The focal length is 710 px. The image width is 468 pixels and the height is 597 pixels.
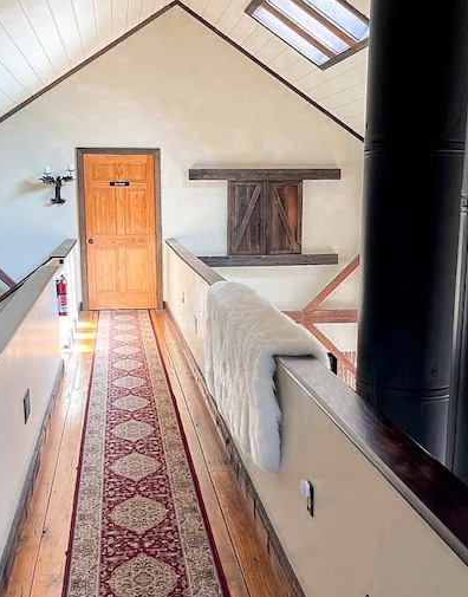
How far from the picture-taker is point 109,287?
8.30 m

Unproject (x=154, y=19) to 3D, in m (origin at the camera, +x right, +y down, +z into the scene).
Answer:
(-0.87, -3.02, 7.94)

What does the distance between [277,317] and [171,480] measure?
3.53 feet

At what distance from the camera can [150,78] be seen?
804cm

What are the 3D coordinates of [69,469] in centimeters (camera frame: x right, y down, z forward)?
(-81, 84, 343)

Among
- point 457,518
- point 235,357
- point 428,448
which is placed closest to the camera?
point 457,518

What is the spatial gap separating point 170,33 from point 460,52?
6511 mm

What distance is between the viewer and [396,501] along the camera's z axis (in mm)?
1362

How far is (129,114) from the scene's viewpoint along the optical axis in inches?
317

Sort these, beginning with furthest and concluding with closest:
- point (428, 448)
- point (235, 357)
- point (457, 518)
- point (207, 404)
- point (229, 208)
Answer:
point (229, 208) > point (207, 404) > point (235, 357) > point (428, 448) > point (457, 518)

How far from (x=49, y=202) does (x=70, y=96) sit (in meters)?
1.17

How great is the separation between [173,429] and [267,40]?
4819mm

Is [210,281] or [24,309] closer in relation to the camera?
[24,309]

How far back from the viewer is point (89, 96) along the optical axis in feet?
26.0

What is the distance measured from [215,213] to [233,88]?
1.41 m

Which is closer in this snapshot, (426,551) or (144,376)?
(426,551)

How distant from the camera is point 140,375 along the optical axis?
16.9 ft

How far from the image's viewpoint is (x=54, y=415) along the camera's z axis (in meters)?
4.22

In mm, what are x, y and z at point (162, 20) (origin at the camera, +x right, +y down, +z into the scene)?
(-783, -3016, 7964)

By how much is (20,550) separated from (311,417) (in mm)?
1372

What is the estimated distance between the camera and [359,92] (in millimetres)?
7130

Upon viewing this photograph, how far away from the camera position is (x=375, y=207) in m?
2.17

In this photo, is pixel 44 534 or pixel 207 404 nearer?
pixel 44 534
